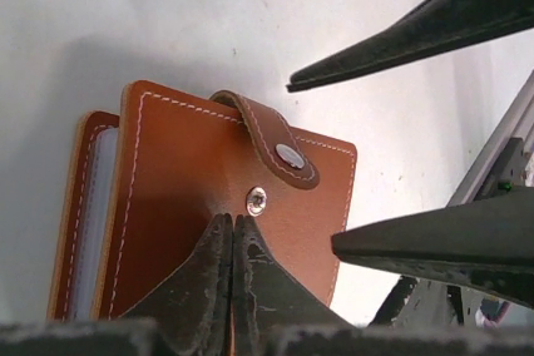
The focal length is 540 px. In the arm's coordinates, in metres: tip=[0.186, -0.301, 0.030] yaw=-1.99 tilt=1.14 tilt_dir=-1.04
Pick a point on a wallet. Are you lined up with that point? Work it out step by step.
Wallet: pixel (197, 159)
Going straight down, the gripper lands at: (232, 226)
Offset right in the image ≈ -0.012 m
Offset up in the image ≈ 0.019 m
Image right, in the arm's axes = (cos(yaw), sin(yaw)) = (cos(-1.99), sin(-1.99)) = (-0.407, -0.913)
Image up, in the arm's axes = (-sin(yaw), cos(yaw)) = (0.913, -0.407)
Move = offset right × image right + offset up × image up = -0.012 × (-0.407, -0.913) + 0.019 × (0.913, -0.407) = (0.022, 0.003) m
Goal = tip + move = (0.186, -0.301) + (0.022, 0.003) = (0.208, -0.298) m
Distance to move = √(0.022² + 0.003²) = 0.022 m
Lined up (within 0.02 m)? 0.022 ≥ 0.02, so no
